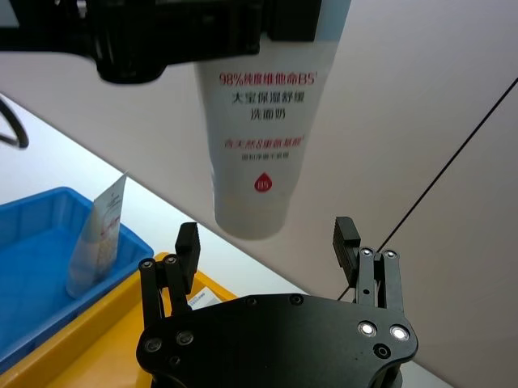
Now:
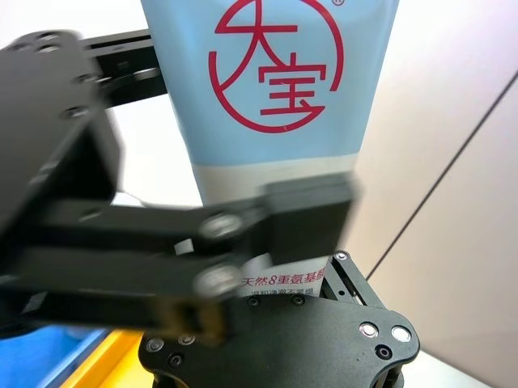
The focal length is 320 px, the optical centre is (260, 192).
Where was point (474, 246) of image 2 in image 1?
[458, 252]
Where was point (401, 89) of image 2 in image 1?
[400, 97]
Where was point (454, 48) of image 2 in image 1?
[449, 64]
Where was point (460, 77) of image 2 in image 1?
[453, 90]
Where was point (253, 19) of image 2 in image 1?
out of view
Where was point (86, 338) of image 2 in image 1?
[87, 292]
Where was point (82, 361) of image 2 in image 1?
[82, 312]
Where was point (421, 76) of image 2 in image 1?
[418, 87]
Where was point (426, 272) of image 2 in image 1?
[412, 275]
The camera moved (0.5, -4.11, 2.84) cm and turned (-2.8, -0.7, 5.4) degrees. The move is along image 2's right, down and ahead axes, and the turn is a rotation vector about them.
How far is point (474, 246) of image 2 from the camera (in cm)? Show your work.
Same point in image 1: (458, 252)
Lens distortion: small
With the camera's turn undone = (458, 252) rotated by (2.8, 0.7, -5.4) degrees = (466, 217)
Shift in y = 217 − 246 = -29 px
Pixels from centre = 217 − 192 = 25 px
Depth = (focal length × move down − pixels from centre × move ahead) / shift = (320 × (-4.11) − 25 × 2.84) / (-29) = (-1315.2 − 71) / (-29) = -1386.2 / (-29) = 47.8 cm
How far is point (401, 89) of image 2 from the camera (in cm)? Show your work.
Same point in image 1: (400, 97)
Lens distortion: small
With the camera's turn undone = (400, 97) rotated by (2.8, 0.7, -5.4) degrees = (397, 66)
Shift in y = 66 − 89 = -23 px
Pixels from centre = 66 − 192 = -126 px
Depth = (focal length × move down − pixels from centre × move ahead) / shift = (320 × (-4.11) − (-126) × 2.84) / (-23) = (-1315.2 − (-357.84)) / (-23) = -957.36 / (-23) = 41.6 cm
